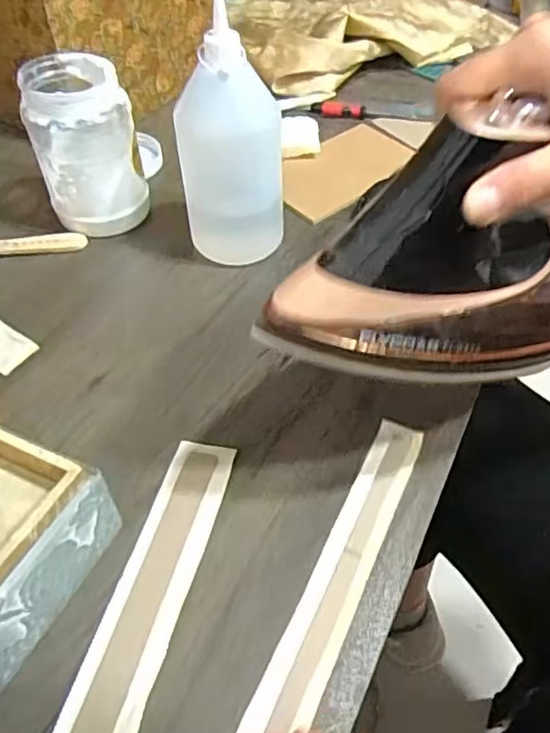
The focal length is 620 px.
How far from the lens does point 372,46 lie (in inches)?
27.42

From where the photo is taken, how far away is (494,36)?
79.2cm

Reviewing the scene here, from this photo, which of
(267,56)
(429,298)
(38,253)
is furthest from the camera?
(267,56)

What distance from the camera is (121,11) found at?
1.897 feet

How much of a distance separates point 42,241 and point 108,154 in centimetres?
9.1

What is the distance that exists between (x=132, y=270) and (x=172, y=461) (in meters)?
0.19

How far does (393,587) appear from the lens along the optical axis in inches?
13.89

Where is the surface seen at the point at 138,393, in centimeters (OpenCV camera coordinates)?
(-8.8, 1.6, 44.6)

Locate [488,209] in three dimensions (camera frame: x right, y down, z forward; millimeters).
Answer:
(94, -69, 256)

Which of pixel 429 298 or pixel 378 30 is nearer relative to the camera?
pixel 429 298

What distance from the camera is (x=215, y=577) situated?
0.36 meters

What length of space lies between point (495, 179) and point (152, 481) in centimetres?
26.7

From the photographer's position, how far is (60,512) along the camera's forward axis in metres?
0.32

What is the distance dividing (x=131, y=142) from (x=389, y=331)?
0.31 m

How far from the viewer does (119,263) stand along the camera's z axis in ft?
1.75

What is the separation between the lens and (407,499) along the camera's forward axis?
382 millimetres

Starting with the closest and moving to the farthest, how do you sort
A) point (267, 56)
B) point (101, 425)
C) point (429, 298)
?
point (429, 298)
point (101, 425)
point (267, 56)

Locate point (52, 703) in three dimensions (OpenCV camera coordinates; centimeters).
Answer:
(-10.3, 16.0, 33.1)

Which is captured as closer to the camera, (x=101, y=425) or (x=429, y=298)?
(x=429, y=298)

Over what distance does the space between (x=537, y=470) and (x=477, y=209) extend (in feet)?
1.21

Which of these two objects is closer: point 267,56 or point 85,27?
point 85,27

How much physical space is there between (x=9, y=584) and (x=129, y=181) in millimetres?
331

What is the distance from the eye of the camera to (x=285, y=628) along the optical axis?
34.1cm
